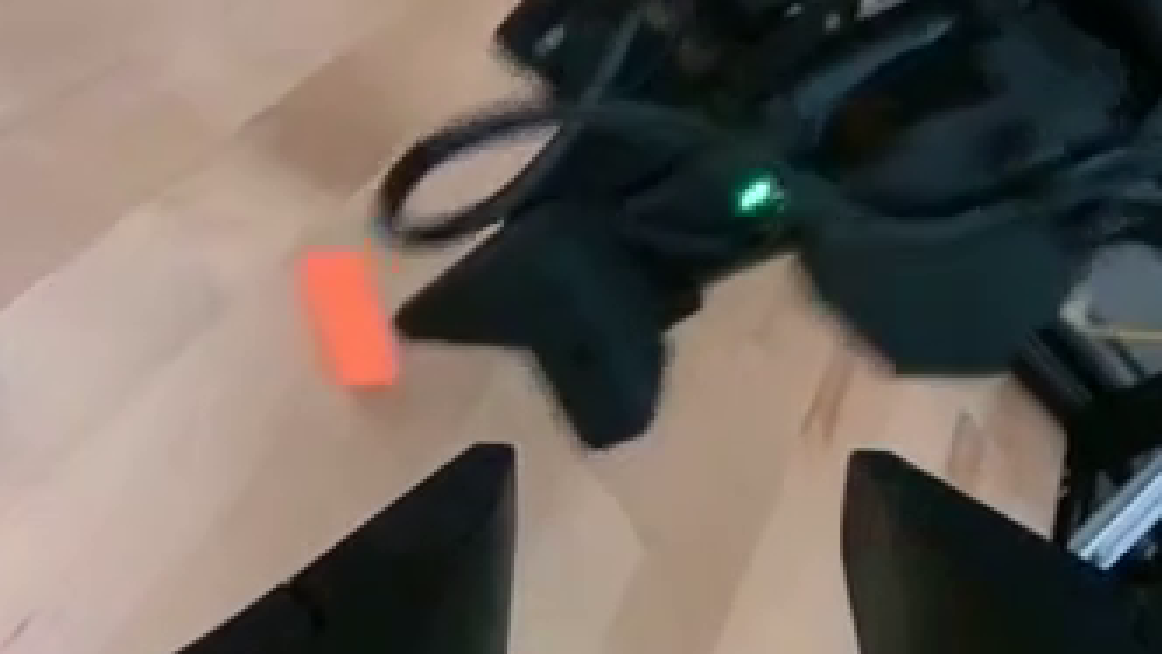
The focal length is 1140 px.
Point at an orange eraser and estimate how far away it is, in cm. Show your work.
Location: (355, 333)
Endpoints: (327, 250), (371, 386)
Span in pixels = sqrt((371 - 327)^2 + (386 - 250)^2) = 143 px
True span: about 5.6 cm
Distance = focal length * true span / span in pixels = 1140 * 5.6 / 143 = 44.6 cm
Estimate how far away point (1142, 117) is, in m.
0.292
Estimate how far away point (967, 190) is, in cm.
26.6
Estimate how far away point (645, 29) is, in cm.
33.0
